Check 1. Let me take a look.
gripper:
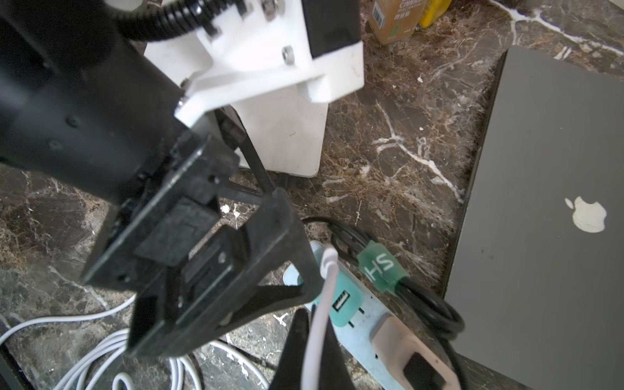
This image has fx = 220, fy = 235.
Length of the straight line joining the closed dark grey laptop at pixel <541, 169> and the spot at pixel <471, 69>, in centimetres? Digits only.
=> 12.5
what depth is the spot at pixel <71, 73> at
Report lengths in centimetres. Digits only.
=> 6.5
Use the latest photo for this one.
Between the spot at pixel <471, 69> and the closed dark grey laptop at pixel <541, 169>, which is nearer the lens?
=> closed dark grey laptop at pixel <541, 169>
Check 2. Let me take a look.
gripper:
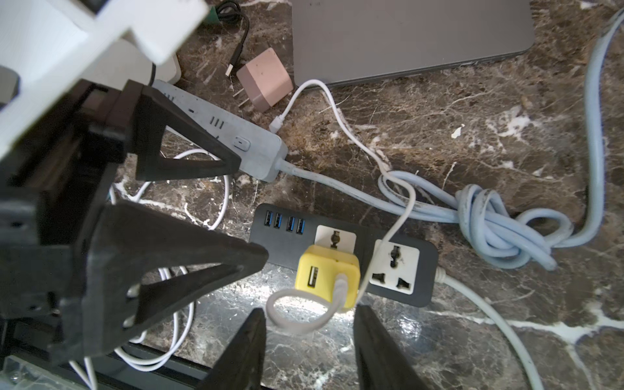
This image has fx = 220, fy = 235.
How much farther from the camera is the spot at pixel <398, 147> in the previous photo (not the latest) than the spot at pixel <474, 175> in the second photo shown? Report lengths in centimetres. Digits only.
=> 3.7
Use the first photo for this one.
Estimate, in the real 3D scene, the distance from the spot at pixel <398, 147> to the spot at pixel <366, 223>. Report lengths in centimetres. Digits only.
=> 8.4
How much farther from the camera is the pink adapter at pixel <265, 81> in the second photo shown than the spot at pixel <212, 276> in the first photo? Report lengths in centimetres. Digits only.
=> 14.8
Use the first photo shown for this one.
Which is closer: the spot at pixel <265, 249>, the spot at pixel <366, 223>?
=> spot at pixel <265, 249>
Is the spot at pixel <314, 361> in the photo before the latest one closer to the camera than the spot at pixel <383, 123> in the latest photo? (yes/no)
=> yes
